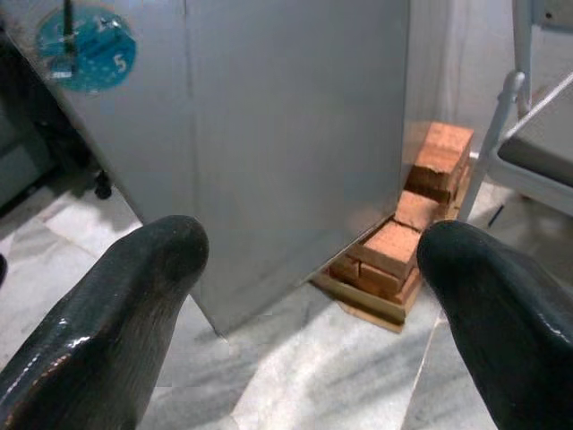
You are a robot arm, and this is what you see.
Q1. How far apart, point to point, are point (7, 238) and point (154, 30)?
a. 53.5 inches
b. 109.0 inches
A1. a.

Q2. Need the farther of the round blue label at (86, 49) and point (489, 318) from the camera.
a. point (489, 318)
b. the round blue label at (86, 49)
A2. b.

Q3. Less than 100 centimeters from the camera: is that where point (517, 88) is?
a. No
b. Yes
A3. b.

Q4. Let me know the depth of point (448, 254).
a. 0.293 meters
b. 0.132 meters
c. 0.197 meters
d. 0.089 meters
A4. d.

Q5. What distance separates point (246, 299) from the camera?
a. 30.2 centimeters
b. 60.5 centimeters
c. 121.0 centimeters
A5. b.

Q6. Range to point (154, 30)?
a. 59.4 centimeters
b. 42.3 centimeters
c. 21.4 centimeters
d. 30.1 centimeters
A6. d.

